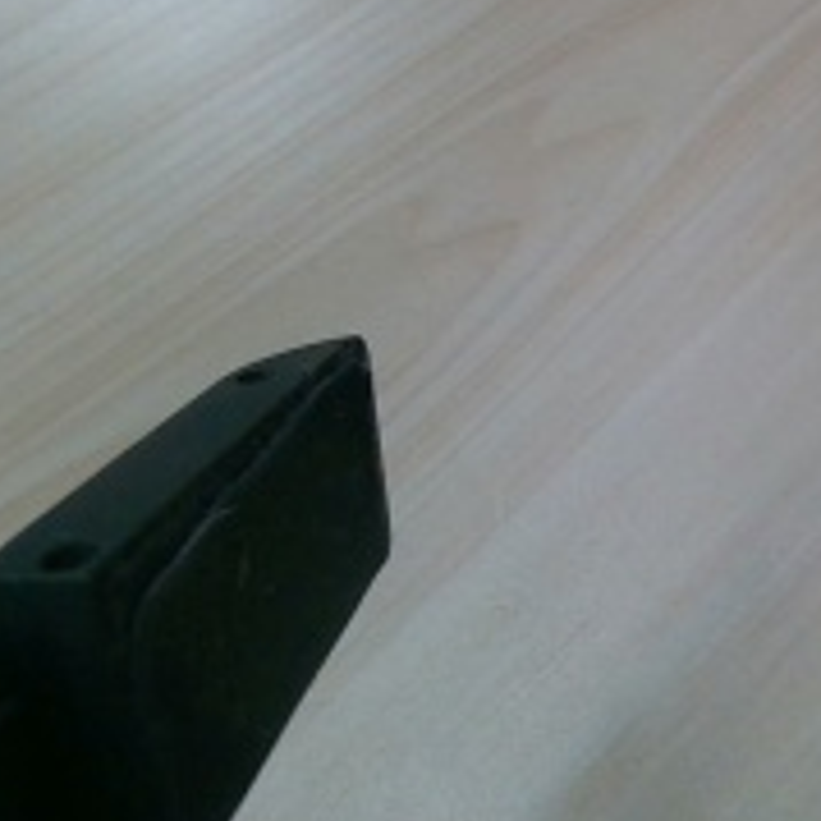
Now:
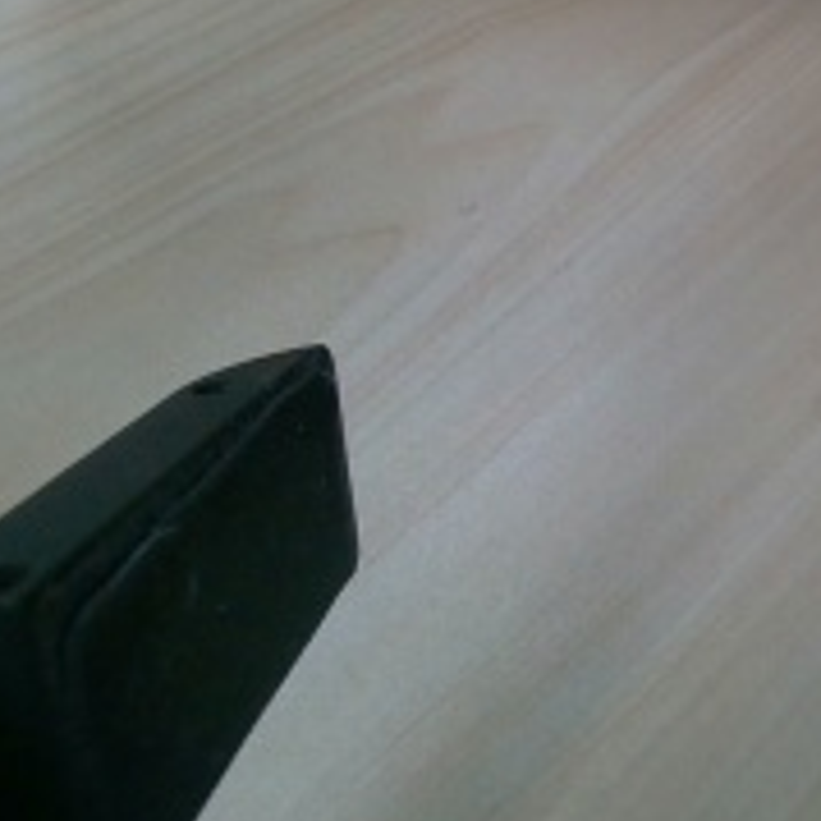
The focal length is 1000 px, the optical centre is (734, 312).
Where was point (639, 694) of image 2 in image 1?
[762, 615]
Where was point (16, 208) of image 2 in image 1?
[201, 237]
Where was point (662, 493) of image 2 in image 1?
[770, 434]
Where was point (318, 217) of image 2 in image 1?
[447, 220]
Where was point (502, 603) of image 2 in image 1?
[630, 539]
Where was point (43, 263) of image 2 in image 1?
[225, 280]
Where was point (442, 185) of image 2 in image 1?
[551, 181]
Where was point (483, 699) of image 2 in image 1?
[619, 624]
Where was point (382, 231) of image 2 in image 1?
[502, 226]
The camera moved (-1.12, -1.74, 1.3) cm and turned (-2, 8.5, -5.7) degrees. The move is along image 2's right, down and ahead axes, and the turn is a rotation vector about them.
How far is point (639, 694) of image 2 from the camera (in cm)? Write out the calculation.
In image 1: (762, 615)
Lens distortion: small
Corrected for the turn = (762, 615) rotated by (2, -8.5, 5.7) degrees = (585, 574)
Parallax in y = 574 - 694 = -120 px
Pixels from centre = 574 - 312 = 262 px
Depth = (focal length * move down - pixels from centre * move ahead) / parallax = (1000 * (-1.74) - 262 * 1.3) / (-120) = (-1740 - 340.6) / (-120) = -2080.6 / (-120) = 17.3 cm
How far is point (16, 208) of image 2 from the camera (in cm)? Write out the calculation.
In image 1: (201, 237)
Lens distortion: too large to triangulate
Estimated depth ≈ 18.3 cm
